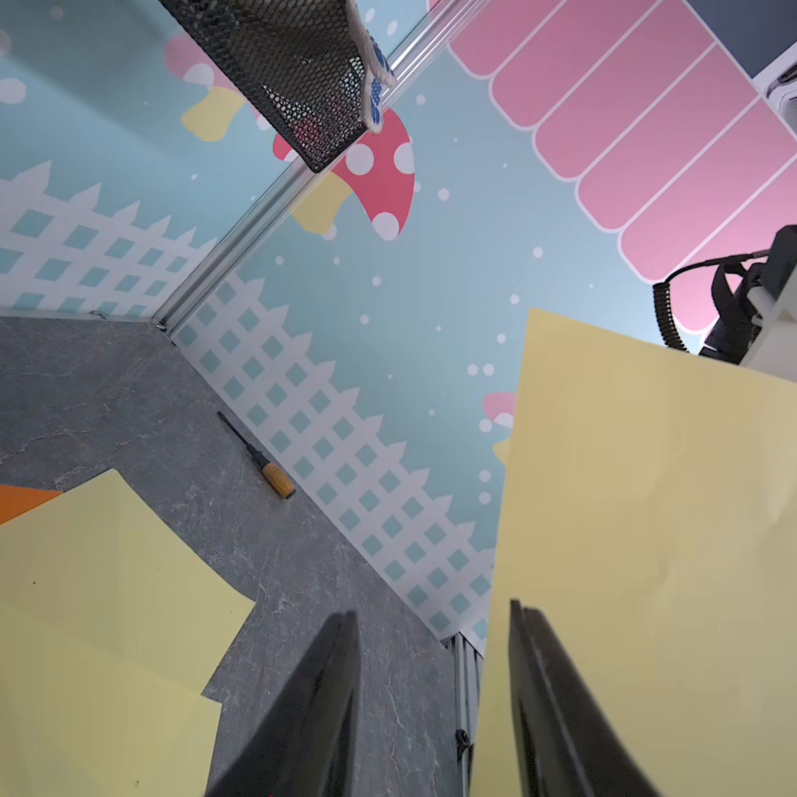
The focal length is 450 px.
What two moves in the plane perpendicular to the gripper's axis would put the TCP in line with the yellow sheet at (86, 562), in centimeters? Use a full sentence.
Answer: In the gripper's own frame, pointing the fingers straight at the yellow sheet at (86, 562) calls for a shift of 27.4 cm left and 19.2 cm down.
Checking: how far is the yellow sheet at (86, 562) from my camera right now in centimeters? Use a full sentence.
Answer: The yellow sheet at (86, 562) lies at roughly 35.7 cm from the camera.
